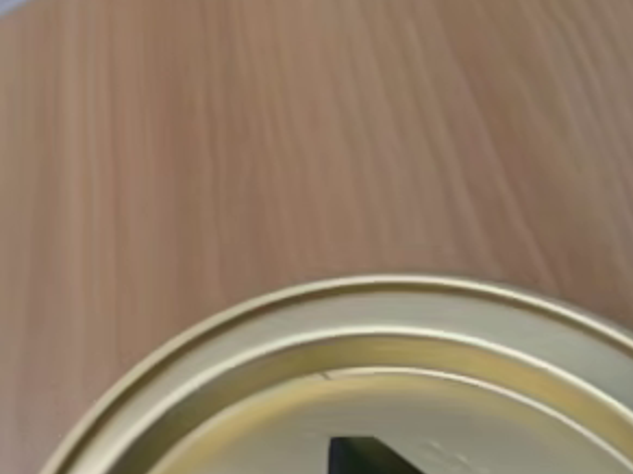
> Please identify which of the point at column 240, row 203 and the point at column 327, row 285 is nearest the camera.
The point at column 327, row 285.
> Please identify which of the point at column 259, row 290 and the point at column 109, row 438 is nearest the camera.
The point at column 109, row 438.
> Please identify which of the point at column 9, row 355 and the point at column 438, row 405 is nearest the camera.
The point at column 438, row 405.
